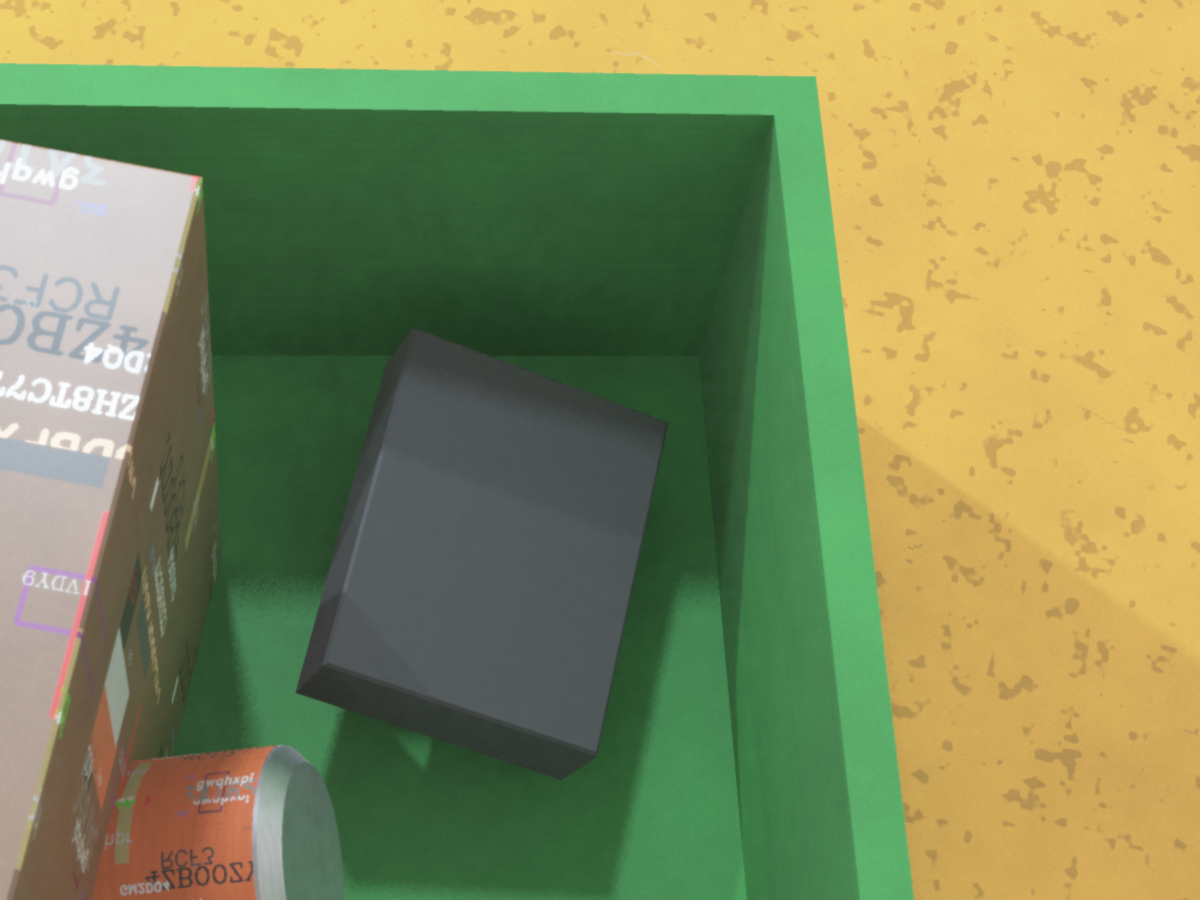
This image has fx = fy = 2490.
Q1. Between the point at <155, 397> and the box near <486, 558>, which is at greater depth?
A1. box near <486, 558>

Q2. For this image, determine the depth of the point at <996, 758>. Give it in centimetres.
A2. 64.0

Q3. For this image, determine the depth of the point at <523, 850>. Give it in centimetres.
A3. 61.2

Q4. The point at <462, 726> is how far from the camera, in centimetres?
A4. 58.6

Q5. 40 centimeters: is the point at <457, 895> farther than that from the camera?
A5. Yes.

Q6. What's the camera's distance to the point at <546, 588>, in centimetres?
A6. 59.6

Q7. What is the depth value of the point at <647, 897>, in centimetres?
A7. 61.0

